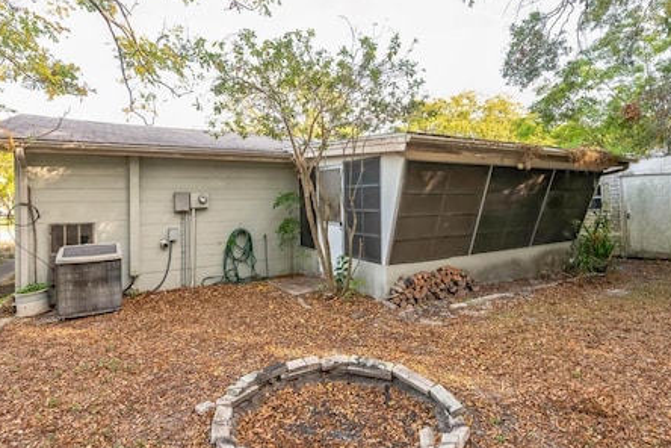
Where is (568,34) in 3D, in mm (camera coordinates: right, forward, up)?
(3667, 5536, 2972)

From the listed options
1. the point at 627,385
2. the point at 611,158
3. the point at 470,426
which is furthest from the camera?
the point at 611,158

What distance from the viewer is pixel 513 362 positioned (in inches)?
137

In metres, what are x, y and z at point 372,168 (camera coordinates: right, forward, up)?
(0.57, 5.58, 0.83)

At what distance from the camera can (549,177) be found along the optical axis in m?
6.50

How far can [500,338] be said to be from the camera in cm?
409

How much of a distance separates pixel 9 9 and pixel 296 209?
471 centimetres

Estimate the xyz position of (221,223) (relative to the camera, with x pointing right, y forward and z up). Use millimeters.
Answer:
(-1966, 6921, 35)

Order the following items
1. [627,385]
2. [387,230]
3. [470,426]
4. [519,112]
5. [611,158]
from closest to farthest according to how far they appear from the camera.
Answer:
1. [470,426]
2. [627,385]
3. [387,230]
4. [611,158]
5. [519,112]

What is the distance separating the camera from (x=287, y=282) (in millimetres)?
6906

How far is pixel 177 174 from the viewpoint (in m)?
6.49

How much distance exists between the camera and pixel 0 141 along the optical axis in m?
4.81

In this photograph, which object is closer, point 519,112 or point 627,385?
point 627,385

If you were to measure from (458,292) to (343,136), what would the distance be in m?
2.99

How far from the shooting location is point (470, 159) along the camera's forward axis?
17.5ft

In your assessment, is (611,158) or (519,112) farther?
(519,112)

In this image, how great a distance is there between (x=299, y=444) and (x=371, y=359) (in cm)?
108

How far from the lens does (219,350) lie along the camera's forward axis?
3.95 metres

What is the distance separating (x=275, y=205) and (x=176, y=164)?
175cm

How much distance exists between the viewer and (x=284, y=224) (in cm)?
712

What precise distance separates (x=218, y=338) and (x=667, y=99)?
25.5 ft

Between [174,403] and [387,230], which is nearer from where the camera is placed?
[174,403]

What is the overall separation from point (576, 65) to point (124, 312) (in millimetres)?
12136
